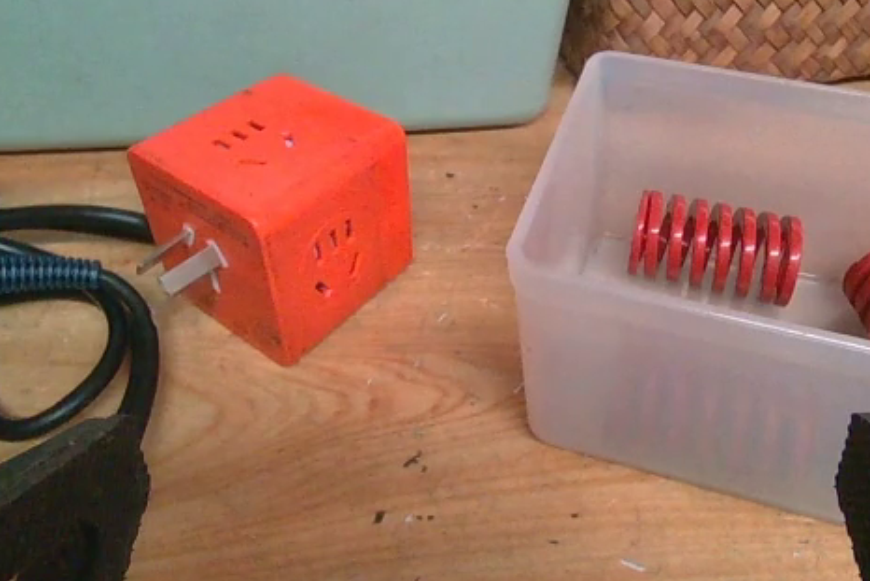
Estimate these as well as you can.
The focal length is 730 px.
### aim check on the thick coiled spring at x=753, y=249, tolerance 5 cm
nope

